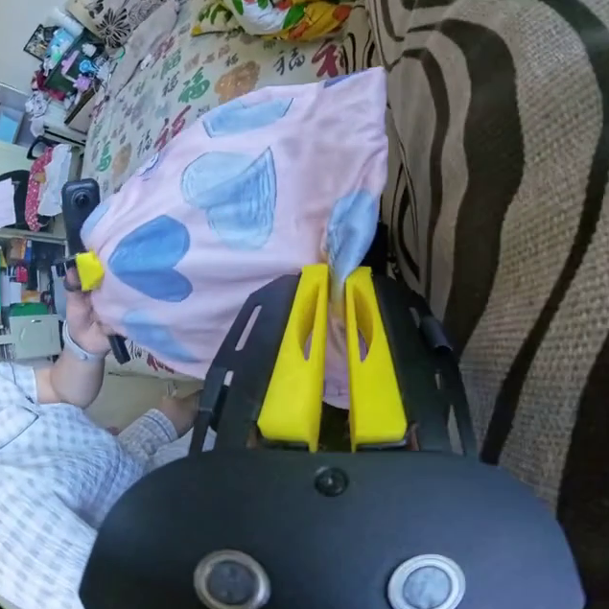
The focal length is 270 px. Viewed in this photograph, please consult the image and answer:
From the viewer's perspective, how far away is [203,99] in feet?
2.278

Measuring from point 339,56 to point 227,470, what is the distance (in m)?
0.839

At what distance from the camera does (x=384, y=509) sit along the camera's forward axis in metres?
0.044

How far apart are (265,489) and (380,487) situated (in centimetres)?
2.3

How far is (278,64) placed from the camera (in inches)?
23.36

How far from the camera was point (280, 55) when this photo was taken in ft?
1.937

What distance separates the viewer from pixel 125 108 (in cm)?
91.9

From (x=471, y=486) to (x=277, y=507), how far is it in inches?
1.56

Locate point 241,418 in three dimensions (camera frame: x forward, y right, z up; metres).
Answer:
(0.068, -0.017, -0.030)

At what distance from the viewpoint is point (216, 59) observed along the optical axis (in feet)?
2.231

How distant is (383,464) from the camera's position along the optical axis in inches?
1.97

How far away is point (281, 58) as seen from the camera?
59.0cm

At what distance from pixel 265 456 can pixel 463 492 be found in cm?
4.2

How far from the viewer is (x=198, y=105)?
70.2 cm

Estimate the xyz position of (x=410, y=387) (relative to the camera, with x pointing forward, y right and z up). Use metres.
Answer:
(0.069, 0.028, -0.023)

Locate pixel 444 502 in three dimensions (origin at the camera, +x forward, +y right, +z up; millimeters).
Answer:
(42, 26, -41)
